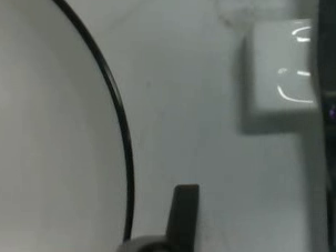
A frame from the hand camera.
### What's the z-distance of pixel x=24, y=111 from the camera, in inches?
9.0 inches

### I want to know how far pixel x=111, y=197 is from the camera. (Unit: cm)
21.9 centimetres

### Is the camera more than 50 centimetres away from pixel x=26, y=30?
no

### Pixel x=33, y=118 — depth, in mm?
228 millimetres

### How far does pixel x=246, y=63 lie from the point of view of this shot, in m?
0.219 metres

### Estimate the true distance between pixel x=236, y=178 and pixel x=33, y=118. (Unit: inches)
2.8 inches

